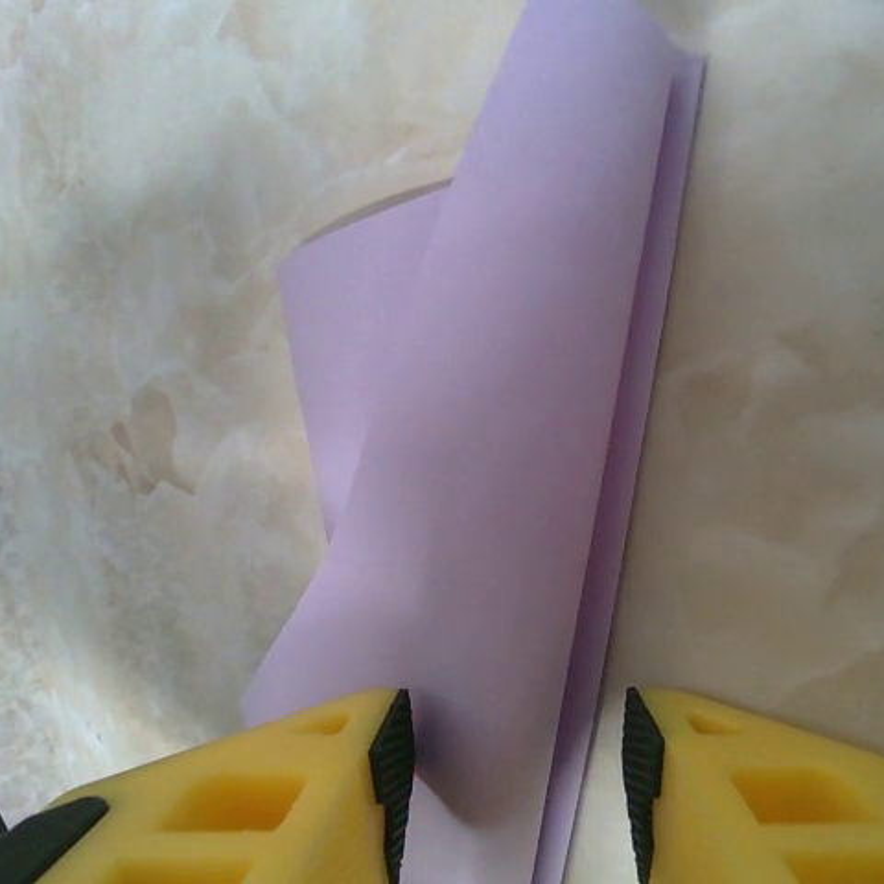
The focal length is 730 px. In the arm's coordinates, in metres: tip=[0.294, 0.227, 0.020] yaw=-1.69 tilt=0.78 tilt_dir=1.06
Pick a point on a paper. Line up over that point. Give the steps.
Paper: at (476, 323)
Where the gripper would land: (520, 723)
Offset right in the image ≈ -0.002 m
Offset up in the image ≈ 0.051 m
Image right, in the arm's axes = (cos(yaw), sin(yaw)) = (cos(-1.69), sin(-1.69)) = (-0.119, -0.993)
Image up, in the arm's axes = (-sin(yaw), cos(yaw)) = (0.993, -0.119)
Move = offset right × image right + offset up × image up = -0.002 × (-0.119, -0.993) + 0.051 × (0.993, -0.119) = (0.051, -0.004) m
Goal = tip + move = (0.294, 0.227) + (0.051, -0.004) = (0.345, 0.223) m
Distance to move = √(0.051² + (-0.004)²) = 0.051 m
Lined up already (within 0.02 m)? 0.051 ≥ 0.02, so no
